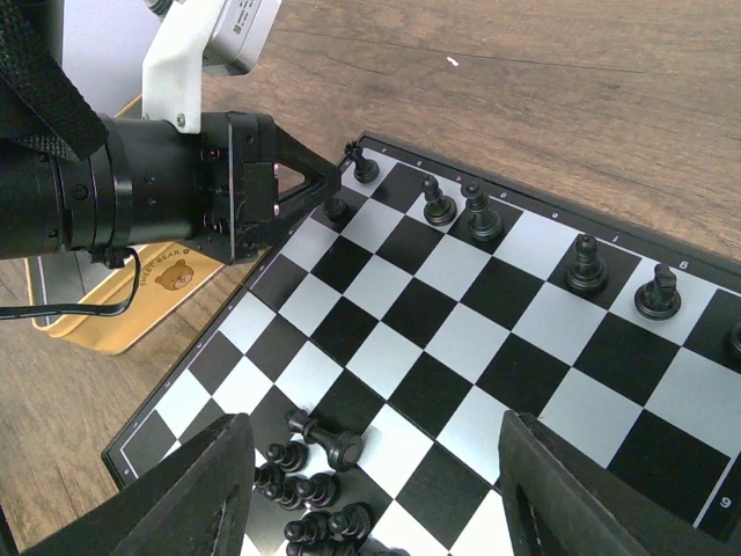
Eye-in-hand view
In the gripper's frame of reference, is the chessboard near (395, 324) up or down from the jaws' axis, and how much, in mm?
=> Move the gripper 56 mm down.
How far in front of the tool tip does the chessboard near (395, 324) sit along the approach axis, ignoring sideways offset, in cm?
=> Roughly 14.2 cm ahead of the tips.
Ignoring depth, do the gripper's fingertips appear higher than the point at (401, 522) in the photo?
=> Yes.
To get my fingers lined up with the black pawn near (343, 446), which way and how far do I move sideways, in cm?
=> It's 1.4 cm to the left.
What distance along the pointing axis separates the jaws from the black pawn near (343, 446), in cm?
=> About 8.5 cm, forward only.
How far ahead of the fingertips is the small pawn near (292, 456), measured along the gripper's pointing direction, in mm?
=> 96 mm or so.
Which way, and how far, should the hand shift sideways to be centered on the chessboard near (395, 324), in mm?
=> My estimate is 11 mm to the right.
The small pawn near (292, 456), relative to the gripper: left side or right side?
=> My answer: left.
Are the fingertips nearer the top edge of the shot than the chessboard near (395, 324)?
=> No.
